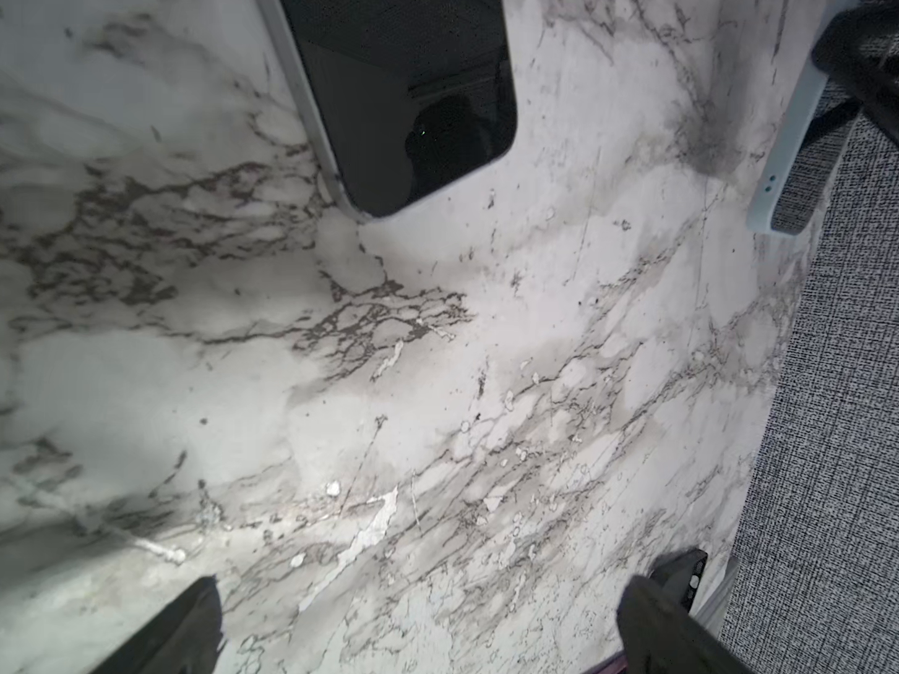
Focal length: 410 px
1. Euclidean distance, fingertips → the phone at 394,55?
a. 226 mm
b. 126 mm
b
